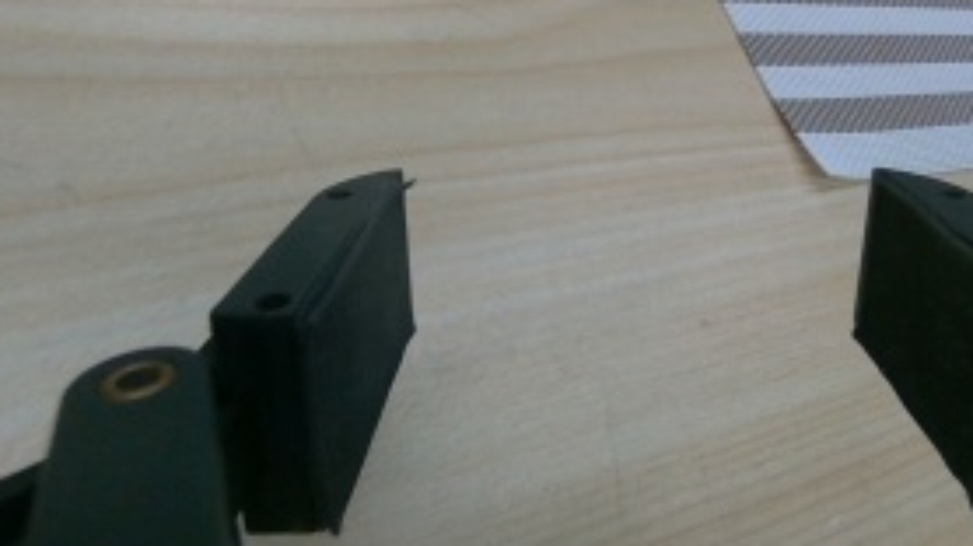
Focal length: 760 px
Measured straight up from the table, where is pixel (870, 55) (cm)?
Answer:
0
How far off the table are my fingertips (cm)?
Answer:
4
